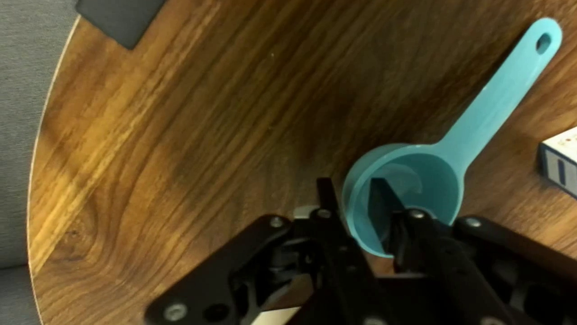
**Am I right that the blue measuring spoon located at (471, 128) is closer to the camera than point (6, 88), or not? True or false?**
True.

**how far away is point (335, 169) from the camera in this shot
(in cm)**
19.4

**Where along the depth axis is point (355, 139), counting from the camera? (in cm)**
18.7

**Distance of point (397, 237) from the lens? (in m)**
0.130

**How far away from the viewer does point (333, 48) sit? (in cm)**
16.3

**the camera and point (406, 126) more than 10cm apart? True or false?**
True.

